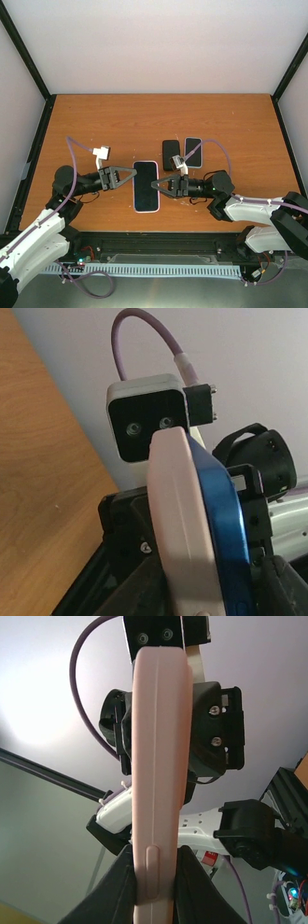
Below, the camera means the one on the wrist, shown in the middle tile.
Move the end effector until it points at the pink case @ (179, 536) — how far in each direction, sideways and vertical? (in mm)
Left: 8 millimetres, up: 19 millimetres.
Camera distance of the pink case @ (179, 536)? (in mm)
About 81 millimetres.
